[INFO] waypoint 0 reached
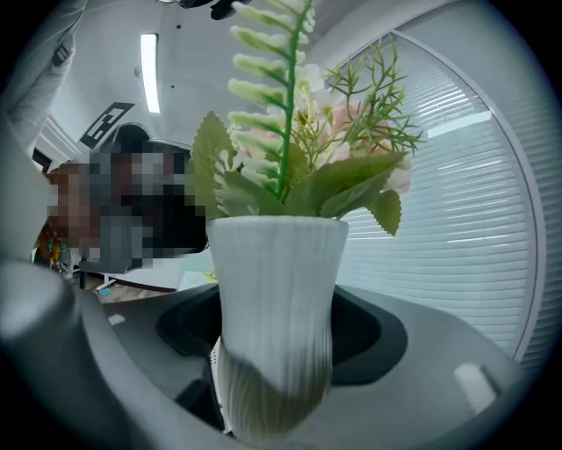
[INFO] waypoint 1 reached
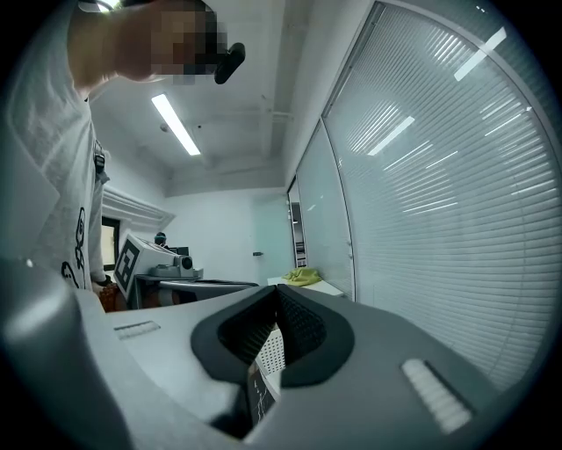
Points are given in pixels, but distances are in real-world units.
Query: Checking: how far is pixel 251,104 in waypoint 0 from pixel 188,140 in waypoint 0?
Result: Approximately 1.71 meters
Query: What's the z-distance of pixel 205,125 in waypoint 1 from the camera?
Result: Approximately 2.03 meters
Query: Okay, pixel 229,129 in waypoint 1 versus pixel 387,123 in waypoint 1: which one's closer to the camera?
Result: Pixel 387,123 in waypoint 1
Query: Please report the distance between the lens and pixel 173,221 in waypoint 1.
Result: Approximately 2.82 meters
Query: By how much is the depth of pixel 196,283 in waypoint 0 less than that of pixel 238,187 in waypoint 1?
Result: 2.03 meters
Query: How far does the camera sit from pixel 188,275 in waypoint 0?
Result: Approximately 1.26 meters
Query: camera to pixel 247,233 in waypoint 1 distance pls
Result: Approximately 2.97 meters
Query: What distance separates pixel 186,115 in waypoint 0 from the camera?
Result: Approximately 1.95 meters
